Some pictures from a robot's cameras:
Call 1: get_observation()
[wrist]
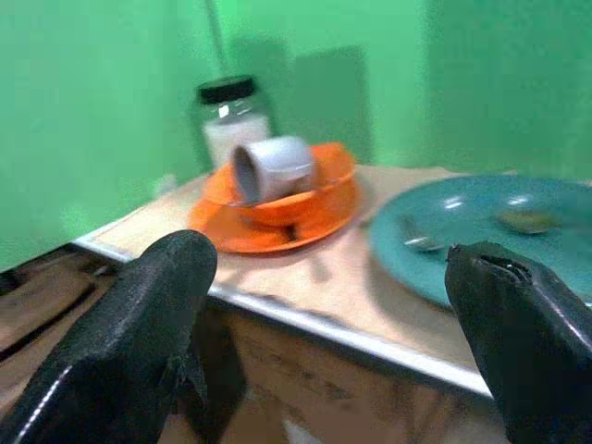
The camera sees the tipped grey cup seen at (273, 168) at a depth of 41.0 cm.
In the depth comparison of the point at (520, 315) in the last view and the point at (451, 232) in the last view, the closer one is the point at (520, 315) in the last view.
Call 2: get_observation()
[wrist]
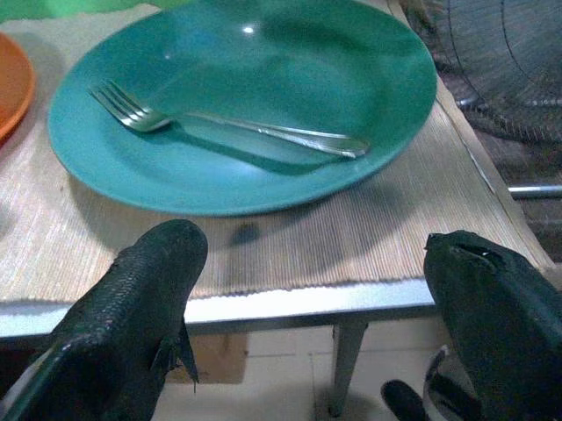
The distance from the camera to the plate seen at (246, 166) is 19.7 cm.
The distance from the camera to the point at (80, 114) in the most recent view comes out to 20.7 cm.
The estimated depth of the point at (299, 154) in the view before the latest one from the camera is 42.4 cm.
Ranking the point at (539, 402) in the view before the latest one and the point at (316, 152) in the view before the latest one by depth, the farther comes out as the point at (316, 152) in the view before the latest one.
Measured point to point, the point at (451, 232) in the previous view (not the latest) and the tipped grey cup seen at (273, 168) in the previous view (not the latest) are 19.5 cm apart.
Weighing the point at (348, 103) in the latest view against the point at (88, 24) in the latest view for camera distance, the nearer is the point at (348, 103) in the latest view.
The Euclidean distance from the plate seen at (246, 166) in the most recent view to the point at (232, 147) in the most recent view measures 1.7 cm.
